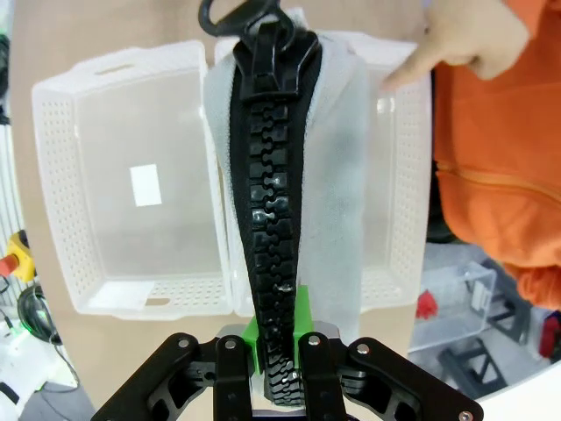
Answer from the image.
Is the spot at pixel <415, 227> at a shallower depth than the spot at pixel <247, 51>?
[A] No
[B] Yes
Answer: A
is the spot at pixel <135, 167> more distant from the lens than the spot at pixel <268, 224>
[A] No
[B] Yes
Answer: B
Tell me the distance from the camera to the spot at pixel <101, 105>.
[A] 34.0 centimetres
[B] 67.7 centimetres
Answer: A
